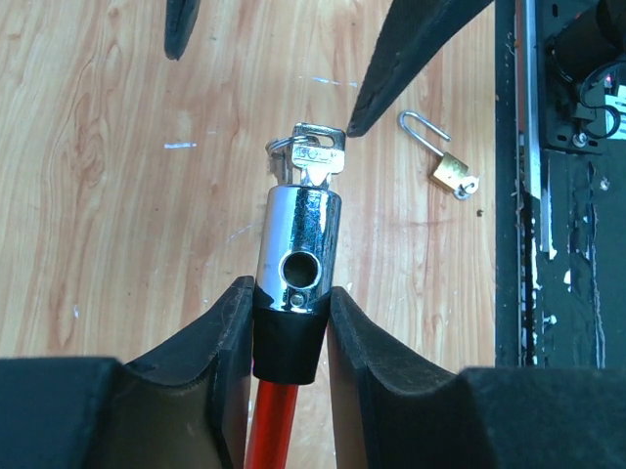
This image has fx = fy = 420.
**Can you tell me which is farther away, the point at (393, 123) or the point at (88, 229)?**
The point at (393, 123).

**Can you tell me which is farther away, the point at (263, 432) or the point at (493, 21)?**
The point at (493, 21).

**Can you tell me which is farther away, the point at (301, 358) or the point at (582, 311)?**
The point at (582, 311).

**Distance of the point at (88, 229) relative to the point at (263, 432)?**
10.6 inches.

